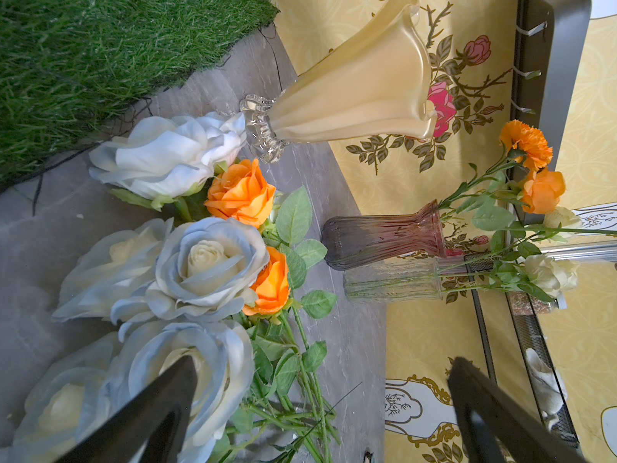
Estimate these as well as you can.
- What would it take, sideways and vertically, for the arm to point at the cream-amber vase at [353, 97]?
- 38 millimetres to the right; 77 millimetres up
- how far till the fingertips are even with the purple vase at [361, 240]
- 357 millimetres
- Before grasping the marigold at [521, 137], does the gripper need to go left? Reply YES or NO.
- NO
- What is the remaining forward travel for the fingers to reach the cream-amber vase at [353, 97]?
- 244 millimetres
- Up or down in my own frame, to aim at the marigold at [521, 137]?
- up
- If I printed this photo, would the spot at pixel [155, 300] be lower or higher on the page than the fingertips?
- higher
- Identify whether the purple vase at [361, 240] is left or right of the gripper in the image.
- right
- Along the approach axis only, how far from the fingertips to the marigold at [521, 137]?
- 297 millimetres
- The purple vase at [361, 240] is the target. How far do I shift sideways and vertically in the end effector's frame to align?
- 81 millimetres to the right; 154 millimetres down
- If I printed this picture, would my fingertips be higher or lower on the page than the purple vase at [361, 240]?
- lower
